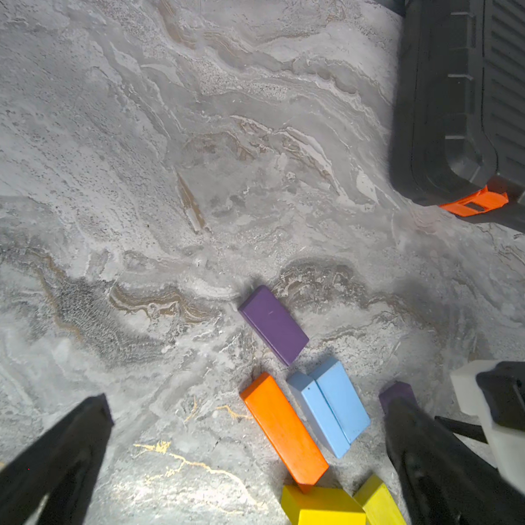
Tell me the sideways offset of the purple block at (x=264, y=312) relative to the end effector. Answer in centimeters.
1.4 cm to the right
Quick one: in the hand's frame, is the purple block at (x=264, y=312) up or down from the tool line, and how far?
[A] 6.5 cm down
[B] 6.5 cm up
A
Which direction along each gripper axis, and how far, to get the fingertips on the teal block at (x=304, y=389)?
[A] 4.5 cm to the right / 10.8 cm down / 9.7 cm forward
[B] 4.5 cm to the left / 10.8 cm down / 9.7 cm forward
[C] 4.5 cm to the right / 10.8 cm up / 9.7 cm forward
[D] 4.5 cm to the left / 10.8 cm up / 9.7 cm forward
A
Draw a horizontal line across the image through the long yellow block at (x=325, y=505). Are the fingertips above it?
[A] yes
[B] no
A
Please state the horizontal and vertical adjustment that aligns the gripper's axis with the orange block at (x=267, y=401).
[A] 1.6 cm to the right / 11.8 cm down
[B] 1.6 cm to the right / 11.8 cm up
A
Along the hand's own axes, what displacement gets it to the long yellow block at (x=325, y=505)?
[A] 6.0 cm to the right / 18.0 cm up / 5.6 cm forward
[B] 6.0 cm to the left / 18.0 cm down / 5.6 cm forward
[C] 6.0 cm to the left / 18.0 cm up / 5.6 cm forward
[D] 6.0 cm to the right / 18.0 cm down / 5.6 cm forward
D
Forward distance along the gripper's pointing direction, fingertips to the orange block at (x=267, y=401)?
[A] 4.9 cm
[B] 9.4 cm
B
